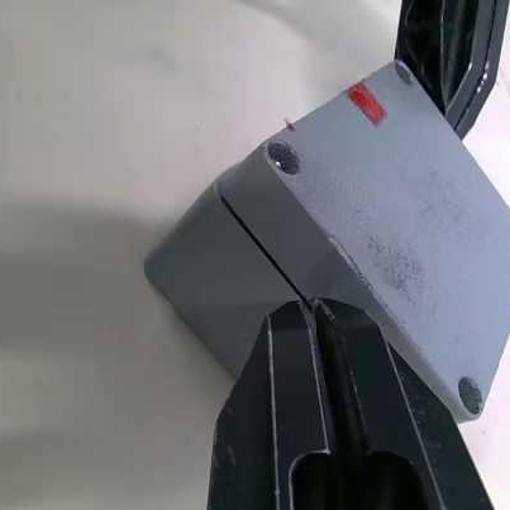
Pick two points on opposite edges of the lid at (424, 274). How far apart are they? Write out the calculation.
Real span ≈ 7.0 cm
Edge pixels: (304, 119), (496, 367)
Apparent span = sqrt((496 - 304)^2 + (367 - 119)^2) = 314 px
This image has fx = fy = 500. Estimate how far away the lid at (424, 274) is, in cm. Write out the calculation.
Distance from the camera = focal length * real span / apparent span = 500 * 7.0 / 314 = 11.1 cm
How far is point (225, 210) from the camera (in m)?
0.101
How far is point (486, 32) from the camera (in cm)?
15.0
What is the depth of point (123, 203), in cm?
13.0
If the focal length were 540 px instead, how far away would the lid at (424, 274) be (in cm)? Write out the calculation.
Distance from the camera = focal length * real span / apparent span = 540 * 7.0 / 314 = 12.0 cm
